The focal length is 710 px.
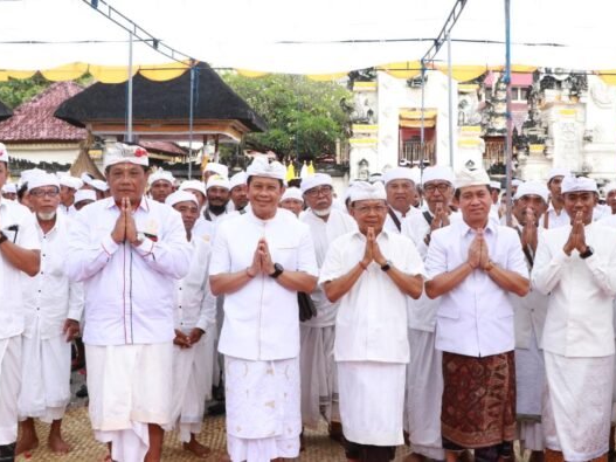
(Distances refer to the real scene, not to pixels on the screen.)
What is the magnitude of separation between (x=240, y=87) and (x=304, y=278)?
1149 inches

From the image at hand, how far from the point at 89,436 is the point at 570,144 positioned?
61.2 feet

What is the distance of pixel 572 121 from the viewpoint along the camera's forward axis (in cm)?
2116

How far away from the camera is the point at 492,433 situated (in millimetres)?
4304

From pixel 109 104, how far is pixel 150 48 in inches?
207

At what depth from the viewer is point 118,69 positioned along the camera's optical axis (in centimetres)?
1169

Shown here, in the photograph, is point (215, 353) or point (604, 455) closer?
point (604, 455)

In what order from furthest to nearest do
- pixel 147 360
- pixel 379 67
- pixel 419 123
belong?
pixel 419 123 → pixel 379 67 → pixel 147 360

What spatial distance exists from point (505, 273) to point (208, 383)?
2640 millimetres

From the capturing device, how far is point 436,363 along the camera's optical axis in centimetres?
497

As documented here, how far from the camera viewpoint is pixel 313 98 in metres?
33.2

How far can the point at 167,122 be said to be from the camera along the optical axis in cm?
1552

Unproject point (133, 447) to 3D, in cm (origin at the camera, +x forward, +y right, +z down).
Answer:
(427, -104, 130)

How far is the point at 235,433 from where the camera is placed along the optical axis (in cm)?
424

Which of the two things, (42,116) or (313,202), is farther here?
(42,116)

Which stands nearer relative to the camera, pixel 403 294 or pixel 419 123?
pixel 403 294

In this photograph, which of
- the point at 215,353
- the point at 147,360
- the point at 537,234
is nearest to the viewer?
the point at 147,360

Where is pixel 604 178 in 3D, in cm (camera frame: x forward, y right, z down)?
(2055, 872, -155)

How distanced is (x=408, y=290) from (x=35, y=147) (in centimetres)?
1970

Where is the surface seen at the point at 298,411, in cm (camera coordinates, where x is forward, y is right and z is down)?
(441, -6, 112)

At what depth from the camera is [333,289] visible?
4318 millimetres

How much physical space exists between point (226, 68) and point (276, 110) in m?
21.1

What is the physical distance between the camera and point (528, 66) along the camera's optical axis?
11566mm
